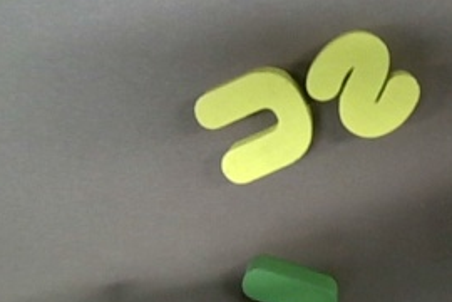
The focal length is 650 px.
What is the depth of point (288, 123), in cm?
15.1
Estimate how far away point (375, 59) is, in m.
0.15
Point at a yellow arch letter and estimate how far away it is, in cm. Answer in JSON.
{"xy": [267, 88], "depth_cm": 14.9}
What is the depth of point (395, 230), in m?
0.16
